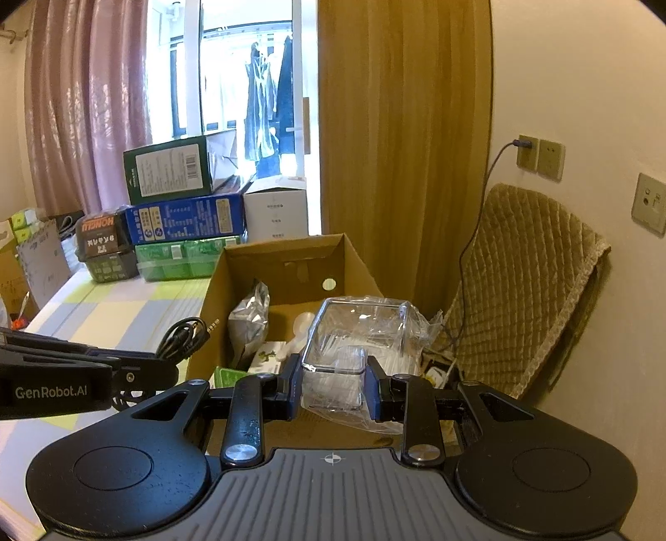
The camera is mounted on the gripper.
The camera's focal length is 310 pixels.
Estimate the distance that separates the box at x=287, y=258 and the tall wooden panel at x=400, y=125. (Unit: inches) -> 19.5 inches.
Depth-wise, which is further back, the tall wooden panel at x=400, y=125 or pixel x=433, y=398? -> The tall wooden panel at x=400, y=125.
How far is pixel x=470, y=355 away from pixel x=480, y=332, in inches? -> 3.4 inches.
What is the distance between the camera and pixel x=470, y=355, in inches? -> 32.8 inches.
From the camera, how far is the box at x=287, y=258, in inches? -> 20.7 inches.
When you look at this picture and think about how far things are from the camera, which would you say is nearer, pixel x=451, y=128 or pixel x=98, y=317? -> Pixel x=98, y=317.
